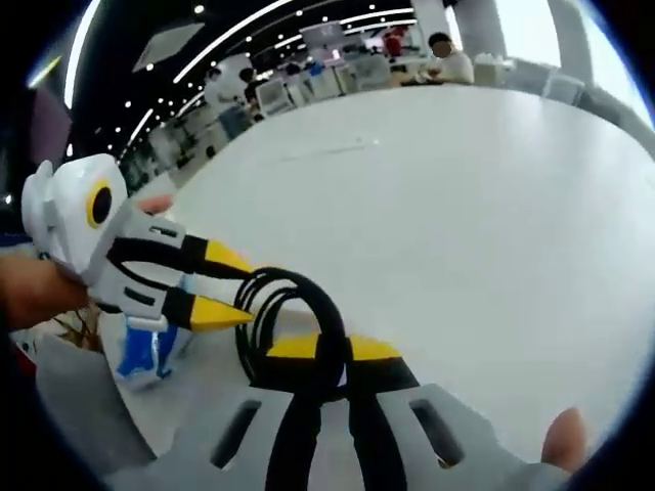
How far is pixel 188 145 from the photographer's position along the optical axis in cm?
422.0

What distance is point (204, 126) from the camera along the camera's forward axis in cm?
409.6

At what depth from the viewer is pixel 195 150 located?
4359 mm

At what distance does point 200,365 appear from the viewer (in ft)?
0.56

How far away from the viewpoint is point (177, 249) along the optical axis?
140 millimetres

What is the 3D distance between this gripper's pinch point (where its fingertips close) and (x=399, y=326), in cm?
4.5

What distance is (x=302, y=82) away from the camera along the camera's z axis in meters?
3.40

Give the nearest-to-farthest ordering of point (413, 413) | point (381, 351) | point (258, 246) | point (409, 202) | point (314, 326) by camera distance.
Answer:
point (413, 413) < point (381, 351) < point (314, 326) < point (409, 202) < point (258, 246)

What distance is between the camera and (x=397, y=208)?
233 mm

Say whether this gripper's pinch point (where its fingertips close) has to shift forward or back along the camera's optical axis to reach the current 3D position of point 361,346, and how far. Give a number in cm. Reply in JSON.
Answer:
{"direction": "back", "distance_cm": 3.3}

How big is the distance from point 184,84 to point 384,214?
625.6 centimetres

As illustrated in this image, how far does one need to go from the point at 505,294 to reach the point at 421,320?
0.07 m

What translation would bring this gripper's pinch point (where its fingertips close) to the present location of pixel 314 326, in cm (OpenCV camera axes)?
(-2.5, 1.5, 4.3)

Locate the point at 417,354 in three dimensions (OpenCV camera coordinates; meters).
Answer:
(0.060, 0.079, 0.129)

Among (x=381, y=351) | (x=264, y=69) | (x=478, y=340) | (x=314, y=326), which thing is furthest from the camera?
(x=264, y=69)

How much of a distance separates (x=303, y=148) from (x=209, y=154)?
5126mm

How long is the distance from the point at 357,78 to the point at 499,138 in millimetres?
2886

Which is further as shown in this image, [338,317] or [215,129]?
[215,129]

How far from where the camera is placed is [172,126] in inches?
149.27

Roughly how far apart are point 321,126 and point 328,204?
1.260 feet

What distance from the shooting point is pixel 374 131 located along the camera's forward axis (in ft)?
1.35

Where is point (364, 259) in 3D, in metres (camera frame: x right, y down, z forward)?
(0.031, 0.016, 0.201)

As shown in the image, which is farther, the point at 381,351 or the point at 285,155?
the point at 285,155

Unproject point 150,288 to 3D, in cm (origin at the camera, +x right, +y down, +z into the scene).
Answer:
(-12.5, 3.3, 11.0)

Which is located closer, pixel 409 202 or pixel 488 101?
pixel 409 202

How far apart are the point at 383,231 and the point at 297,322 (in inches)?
4.79

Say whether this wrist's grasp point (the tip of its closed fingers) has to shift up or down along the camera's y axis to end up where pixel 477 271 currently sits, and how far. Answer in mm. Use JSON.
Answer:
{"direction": "up", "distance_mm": 30}
